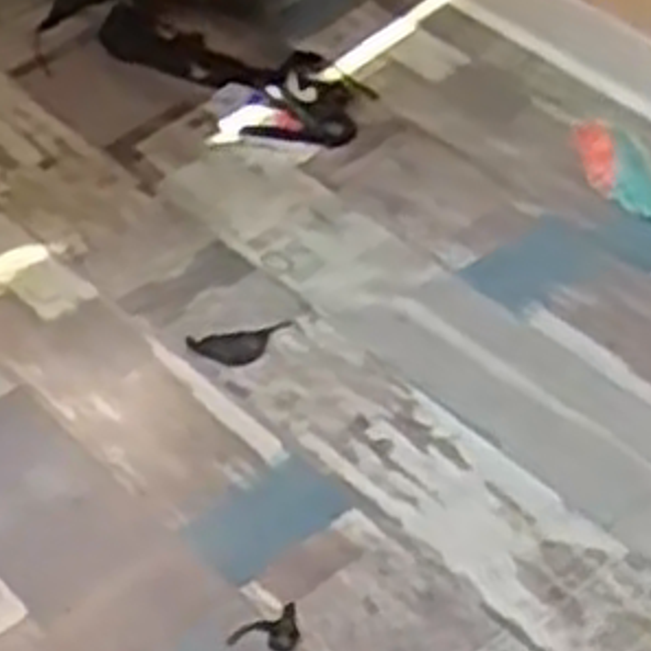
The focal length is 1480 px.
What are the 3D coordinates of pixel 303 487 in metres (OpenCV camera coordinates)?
(-0.023, 0.165, 1.501)

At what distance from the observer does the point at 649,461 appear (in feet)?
5.03

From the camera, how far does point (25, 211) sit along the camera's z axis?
178.2 centimetres

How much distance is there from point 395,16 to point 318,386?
0.63 m

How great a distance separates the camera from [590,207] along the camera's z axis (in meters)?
1.76

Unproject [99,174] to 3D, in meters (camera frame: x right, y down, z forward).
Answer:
(-0.275, -0.184, 1.793)

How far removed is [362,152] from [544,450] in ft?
1.59

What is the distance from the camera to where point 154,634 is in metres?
1.39

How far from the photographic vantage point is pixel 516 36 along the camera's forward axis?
194.4 cm

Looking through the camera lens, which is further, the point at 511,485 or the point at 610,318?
the point at 610,318

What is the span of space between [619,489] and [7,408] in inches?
25.35

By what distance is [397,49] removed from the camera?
77.94 inches

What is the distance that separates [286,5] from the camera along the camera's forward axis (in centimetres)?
200.7

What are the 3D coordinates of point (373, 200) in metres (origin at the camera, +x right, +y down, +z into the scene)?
(0.057, -0.150, 1.791)

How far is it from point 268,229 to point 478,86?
1.216 feet

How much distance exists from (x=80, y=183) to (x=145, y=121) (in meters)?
0.12

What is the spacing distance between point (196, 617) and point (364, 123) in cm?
73.9

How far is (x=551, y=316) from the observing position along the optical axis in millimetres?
1667

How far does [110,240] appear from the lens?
1.76 m
